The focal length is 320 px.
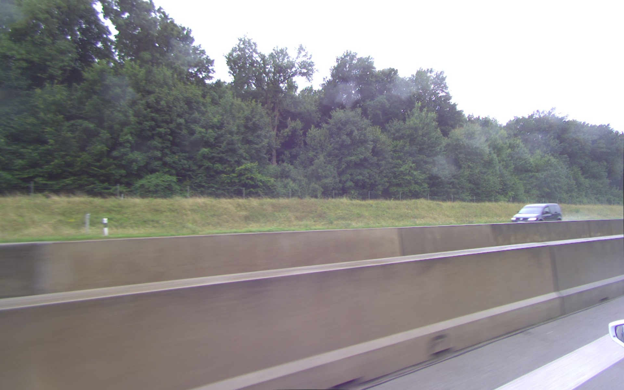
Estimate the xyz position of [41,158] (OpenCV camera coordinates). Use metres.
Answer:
(-24.57, -3.40, 28.80)

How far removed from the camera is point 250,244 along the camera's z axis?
5270mm

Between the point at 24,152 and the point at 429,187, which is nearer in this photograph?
the point at 24,152

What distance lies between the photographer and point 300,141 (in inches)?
2314

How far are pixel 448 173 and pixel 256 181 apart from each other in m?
34.4

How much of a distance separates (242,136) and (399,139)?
26.4 m

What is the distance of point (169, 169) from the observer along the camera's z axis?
113 ft

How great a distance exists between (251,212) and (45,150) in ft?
66.6

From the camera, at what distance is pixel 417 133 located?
177ft

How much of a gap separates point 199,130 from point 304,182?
15.0 m

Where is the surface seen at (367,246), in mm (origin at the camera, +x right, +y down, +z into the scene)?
(1073, 961, 6479)

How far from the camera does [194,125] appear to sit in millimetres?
35505

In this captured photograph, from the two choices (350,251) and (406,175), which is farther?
(406,175)

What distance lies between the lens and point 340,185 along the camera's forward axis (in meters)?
47.7

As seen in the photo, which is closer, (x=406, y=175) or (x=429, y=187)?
(x=406, y=175)

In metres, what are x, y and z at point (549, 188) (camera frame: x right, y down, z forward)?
(54.61, -1.99, 74.37)

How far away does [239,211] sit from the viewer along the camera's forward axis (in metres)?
26.8

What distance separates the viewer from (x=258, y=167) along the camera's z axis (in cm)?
4021

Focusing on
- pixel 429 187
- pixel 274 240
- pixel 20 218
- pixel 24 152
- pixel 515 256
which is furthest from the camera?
pixel 429 187

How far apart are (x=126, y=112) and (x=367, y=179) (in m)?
31.8

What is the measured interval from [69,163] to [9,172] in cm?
443

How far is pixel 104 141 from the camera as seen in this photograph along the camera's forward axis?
31126 mm

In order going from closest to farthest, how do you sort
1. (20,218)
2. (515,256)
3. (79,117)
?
(515,256)
(20,218)
(79,117)
